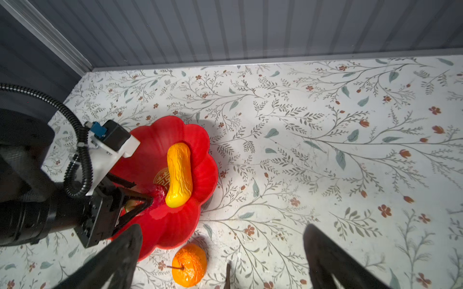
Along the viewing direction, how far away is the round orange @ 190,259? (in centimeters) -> 24.3 cm.
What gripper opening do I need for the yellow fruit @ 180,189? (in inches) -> 1.6 in.
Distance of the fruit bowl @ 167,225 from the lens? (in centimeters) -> 29.6 cm.
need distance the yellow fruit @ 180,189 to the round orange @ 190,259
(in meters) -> 0.101 m.
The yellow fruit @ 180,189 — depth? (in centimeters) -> 29.0 cm.
